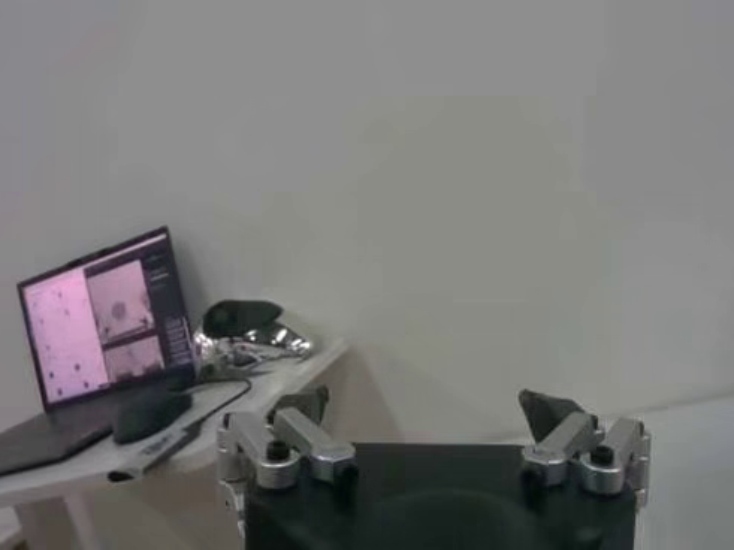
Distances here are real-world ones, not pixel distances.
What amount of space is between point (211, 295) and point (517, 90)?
0.595 metres

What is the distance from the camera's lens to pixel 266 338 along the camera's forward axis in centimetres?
75.3

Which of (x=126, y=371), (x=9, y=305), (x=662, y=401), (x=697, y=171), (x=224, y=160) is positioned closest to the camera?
(x=697, y=171)

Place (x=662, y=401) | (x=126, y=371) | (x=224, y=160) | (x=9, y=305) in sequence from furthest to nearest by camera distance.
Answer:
1. (x=9, y=305)
2. (x=126, y=371)
3. (x=224, y=160)
4. (x=662, y=401)

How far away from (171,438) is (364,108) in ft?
1.655

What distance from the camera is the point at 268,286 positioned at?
83.1 centimetres

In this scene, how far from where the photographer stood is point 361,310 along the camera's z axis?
777 mm

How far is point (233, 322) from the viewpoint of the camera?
75.9 centimetres

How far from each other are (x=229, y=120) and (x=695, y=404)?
0.803 metres

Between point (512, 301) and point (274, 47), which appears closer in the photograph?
point (512, 301)

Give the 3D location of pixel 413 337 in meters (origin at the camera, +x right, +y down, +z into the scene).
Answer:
(0.072, 0.095, 0.752)

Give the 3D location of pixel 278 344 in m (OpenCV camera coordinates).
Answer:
(-0.131, 0.105, 0.753)

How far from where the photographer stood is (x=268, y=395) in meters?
0.596

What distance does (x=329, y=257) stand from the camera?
0.783m

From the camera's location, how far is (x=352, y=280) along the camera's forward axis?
30.54 inches

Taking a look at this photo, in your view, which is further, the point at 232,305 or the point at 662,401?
the point at 232,305

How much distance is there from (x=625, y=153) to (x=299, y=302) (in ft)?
1.734

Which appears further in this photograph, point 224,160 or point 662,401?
point 224,160

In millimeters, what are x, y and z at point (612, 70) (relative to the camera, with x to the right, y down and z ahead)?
(314, -261, 603)

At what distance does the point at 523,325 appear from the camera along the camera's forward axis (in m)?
0.688

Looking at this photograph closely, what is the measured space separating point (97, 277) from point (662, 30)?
961mm

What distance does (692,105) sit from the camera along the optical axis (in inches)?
22.63

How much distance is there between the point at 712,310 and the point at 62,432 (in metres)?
0.896
